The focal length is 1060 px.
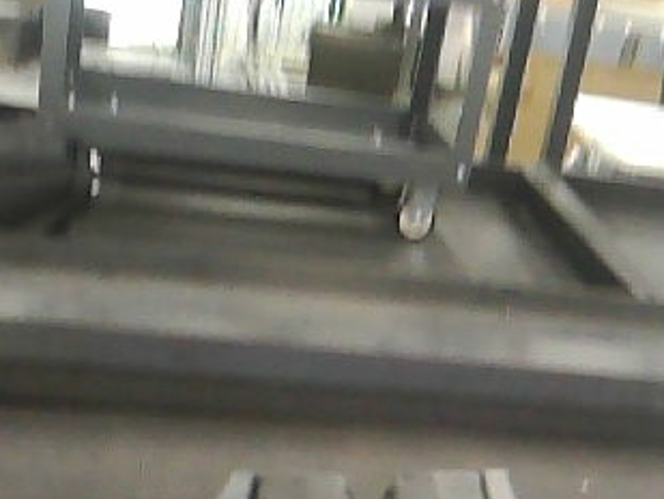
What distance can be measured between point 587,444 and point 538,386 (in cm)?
8.9

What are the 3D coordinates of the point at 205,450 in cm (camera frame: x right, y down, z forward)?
(-10.9, 17.4, 92.0)

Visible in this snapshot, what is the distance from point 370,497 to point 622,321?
0.529m

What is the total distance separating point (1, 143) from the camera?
1438mm

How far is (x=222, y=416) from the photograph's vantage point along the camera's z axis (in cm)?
97.3

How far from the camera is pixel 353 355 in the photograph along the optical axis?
953mm

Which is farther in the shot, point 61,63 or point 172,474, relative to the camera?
point 61,63

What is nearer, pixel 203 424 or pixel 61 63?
pixel 203 424

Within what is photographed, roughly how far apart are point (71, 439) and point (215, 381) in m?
0.135

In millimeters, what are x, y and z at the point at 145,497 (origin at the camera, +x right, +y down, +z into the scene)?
(-148, 198, 850)

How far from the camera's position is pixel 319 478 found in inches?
4.15

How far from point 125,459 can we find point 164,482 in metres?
0.044

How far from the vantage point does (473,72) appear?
5.572 ft

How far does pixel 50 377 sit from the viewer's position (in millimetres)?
942

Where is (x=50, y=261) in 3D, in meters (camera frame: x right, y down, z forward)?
(-0.306, 0.013, 1.160)

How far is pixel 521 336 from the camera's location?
1.195 meters

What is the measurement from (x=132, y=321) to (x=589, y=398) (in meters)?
0.454

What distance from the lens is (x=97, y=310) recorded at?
107.7 centimetres

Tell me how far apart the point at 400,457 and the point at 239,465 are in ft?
0.489

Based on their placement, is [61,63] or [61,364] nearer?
[61,364]

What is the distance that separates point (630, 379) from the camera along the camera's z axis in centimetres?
100.1
